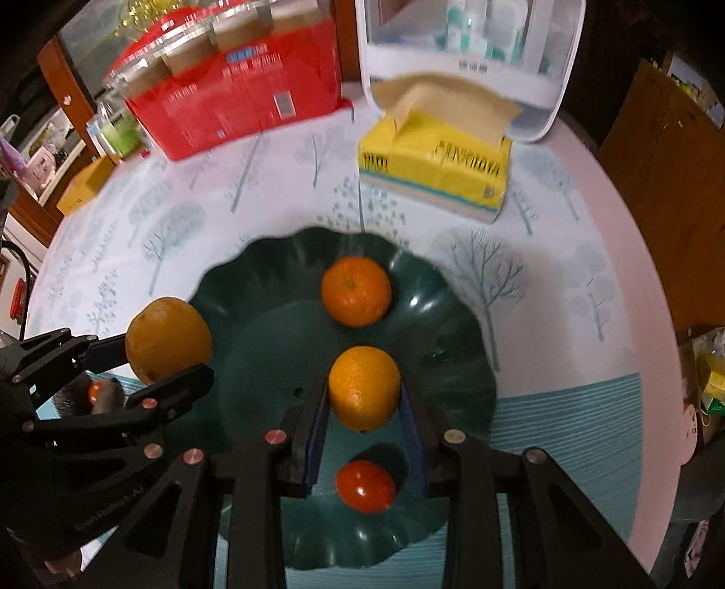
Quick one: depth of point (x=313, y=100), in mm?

approx. 283 mm

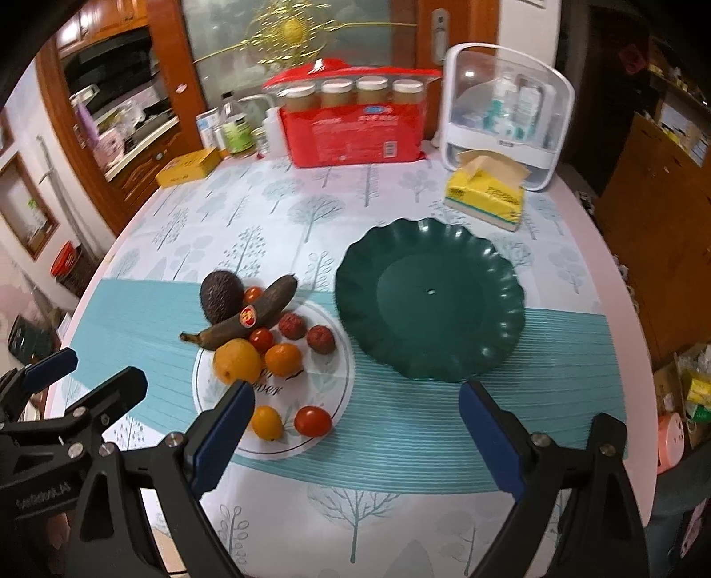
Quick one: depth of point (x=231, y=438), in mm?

approx. 87 mm

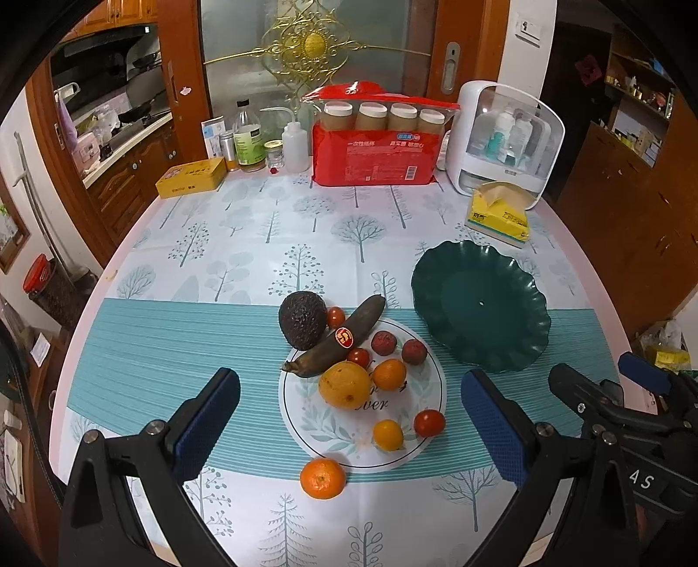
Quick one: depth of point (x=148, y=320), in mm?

approx. 340 mm

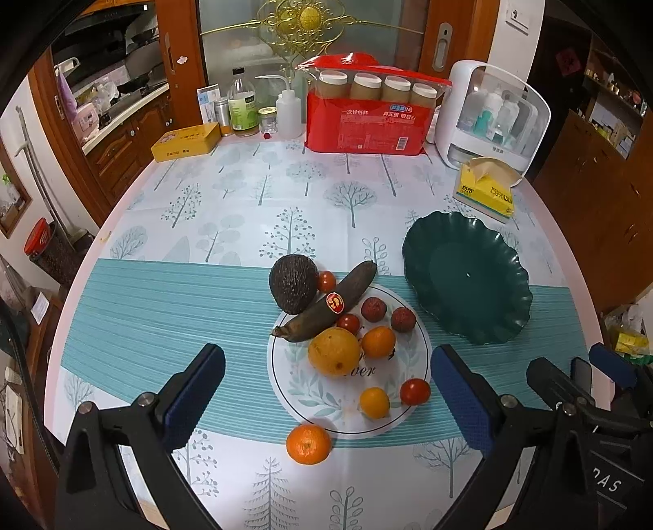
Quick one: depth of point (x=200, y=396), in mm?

approx. 82 mm

